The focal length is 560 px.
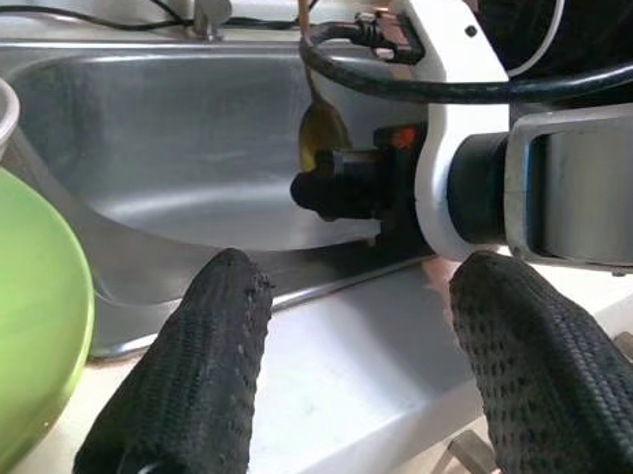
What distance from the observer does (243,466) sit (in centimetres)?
7.6

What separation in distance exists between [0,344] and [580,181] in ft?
0.650

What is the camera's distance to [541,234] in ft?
0.673

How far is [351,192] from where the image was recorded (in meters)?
0.263

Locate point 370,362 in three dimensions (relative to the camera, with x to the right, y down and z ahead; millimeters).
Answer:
(22, 50, 221)

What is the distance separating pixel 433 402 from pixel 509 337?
0.146 metres

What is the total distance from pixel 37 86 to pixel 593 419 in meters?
0.503

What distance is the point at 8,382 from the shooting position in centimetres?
16.1

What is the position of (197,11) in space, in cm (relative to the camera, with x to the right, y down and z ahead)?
(-12.6, -23.9, 58.9)

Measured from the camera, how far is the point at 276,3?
2.351 ft

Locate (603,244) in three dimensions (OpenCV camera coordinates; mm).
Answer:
(97, 3, 187)

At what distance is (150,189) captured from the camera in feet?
2.003

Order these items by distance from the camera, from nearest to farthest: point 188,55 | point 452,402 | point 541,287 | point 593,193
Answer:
1. point 541,287
2. point 593,193
3. point 452,402
4. point 188,55

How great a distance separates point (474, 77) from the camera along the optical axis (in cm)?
23.5

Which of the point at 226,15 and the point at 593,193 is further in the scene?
the point at 226,15

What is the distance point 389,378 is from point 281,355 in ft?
0.142

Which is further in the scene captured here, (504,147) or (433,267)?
(433,267)

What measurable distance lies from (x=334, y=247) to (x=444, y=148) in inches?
3.08

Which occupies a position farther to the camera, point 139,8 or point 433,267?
point 139,8

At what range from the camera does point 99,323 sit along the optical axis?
19.6 cm

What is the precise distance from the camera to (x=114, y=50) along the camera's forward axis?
0.536 m

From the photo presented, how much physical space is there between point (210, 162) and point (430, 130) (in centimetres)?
45.2

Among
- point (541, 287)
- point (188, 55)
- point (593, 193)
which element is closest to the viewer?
point (541, 287)
